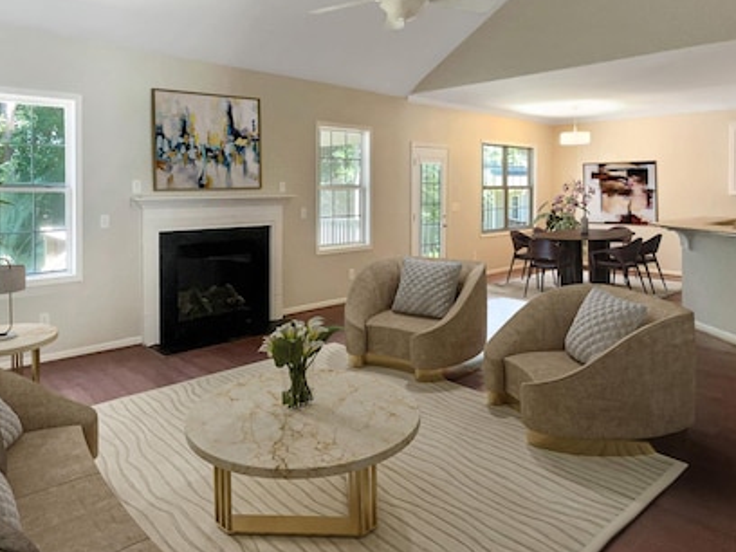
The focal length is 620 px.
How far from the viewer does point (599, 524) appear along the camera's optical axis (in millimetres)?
2694

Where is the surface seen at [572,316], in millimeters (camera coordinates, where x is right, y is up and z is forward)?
(1269, -270, 4075)

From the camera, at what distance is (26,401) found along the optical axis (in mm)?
2511

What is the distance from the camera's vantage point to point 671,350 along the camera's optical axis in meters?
3.32

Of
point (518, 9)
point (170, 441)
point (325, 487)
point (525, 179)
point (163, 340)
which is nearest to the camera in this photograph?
point (325, 487)

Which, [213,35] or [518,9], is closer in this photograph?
[213,35]

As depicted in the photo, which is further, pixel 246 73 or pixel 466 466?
pixel 246 73

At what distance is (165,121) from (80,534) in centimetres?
475

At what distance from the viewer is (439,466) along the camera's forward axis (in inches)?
126

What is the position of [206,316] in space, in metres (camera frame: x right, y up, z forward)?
(-1.64, -0.41, 6.08)

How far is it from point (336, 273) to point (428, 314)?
10.0ft

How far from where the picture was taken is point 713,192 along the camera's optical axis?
1000 cm

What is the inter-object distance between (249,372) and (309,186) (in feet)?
10.0

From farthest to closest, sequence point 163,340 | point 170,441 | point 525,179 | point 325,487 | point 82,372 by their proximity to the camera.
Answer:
point 525,179, point 163,340, point 82,372, point 170,441, point 325,487

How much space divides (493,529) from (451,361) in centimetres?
203

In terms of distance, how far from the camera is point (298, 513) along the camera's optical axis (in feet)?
8.66

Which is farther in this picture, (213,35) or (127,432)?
(213,35)

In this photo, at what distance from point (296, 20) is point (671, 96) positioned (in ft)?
17.4

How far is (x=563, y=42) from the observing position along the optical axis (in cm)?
694

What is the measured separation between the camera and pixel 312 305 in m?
7.49

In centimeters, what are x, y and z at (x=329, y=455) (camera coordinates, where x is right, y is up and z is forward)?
(-15, -68, 228)

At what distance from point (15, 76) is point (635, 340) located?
4824mm

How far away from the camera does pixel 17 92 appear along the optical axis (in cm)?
479
